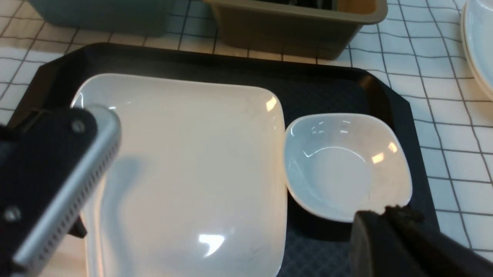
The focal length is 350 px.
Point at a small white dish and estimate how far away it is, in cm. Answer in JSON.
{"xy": [339, 169], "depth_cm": 38.0}
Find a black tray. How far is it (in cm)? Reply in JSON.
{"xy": [316, 85], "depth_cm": 46.1}
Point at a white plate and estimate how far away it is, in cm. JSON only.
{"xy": [193, 162], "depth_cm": 38.1}
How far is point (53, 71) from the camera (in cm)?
40.7
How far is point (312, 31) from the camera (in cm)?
43.2
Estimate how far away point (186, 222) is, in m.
0.345
